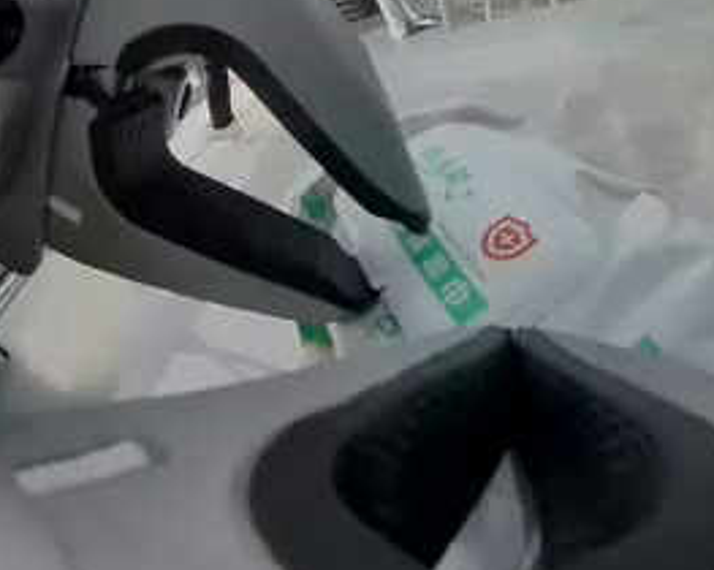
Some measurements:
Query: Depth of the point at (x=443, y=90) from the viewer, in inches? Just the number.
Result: 11
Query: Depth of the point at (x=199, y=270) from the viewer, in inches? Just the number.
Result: 5
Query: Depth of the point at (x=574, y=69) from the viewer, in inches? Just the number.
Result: 9
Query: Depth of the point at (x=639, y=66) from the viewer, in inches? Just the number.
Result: 8
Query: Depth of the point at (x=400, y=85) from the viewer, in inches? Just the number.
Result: 13
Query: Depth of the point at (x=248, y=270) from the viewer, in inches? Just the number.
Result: 5
